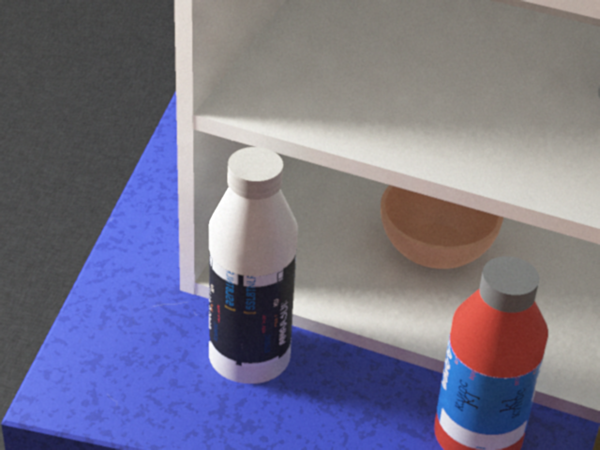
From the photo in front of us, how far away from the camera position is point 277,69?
0.80 m

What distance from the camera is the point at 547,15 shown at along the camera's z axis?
0.86 meters

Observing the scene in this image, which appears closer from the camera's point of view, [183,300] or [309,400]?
[309,400]

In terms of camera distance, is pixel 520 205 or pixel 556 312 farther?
pixel 556 312

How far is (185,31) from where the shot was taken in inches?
28.50

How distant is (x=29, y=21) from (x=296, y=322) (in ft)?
5.90

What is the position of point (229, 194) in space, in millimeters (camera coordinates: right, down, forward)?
(-39, -17, 728)

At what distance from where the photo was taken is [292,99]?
77.5 centimetres

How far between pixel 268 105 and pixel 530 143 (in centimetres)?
15.3

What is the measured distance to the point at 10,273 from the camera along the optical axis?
1968 mm

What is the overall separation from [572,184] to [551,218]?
32 mm

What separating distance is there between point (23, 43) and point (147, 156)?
1.56 m

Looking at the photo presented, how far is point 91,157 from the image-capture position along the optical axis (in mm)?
2190

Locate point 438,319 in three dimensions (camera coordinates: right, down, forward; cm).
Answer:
(8.8, 6.0, 83.2)

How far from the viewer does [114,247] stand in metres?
0.89

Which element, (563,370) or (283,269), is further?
(563,370)

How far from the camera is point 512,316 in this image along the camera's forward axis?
693 millimetres
